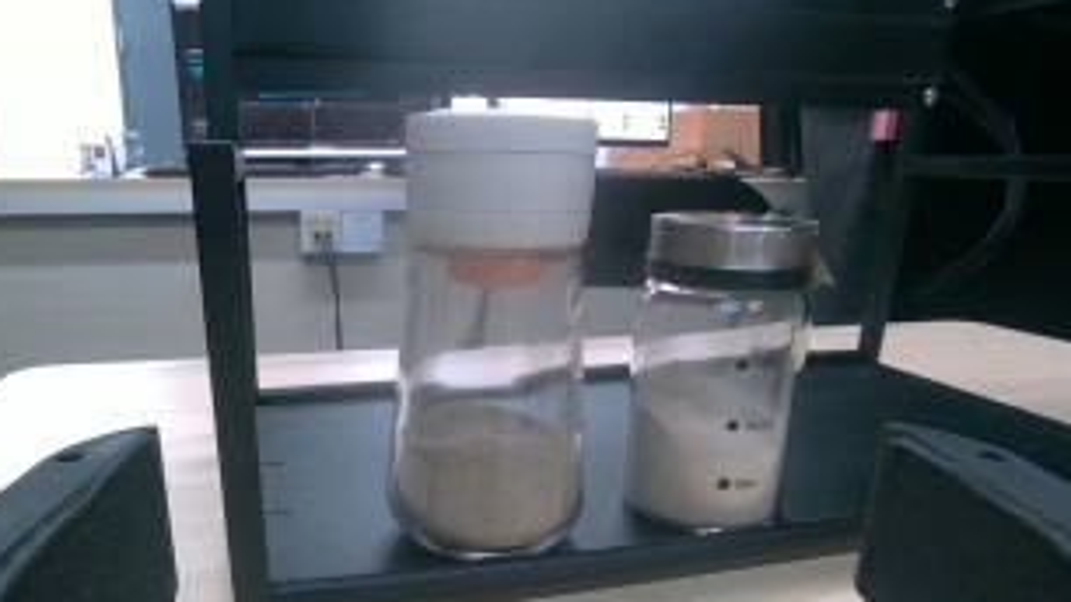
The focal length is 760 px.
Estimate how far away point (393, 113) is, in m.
2.067
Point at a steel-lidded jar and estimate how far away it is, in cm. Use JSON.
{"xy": [719, 369], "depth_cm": 29.6}
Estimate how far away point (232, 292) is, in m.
0.219
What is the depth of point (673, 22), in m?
0.430
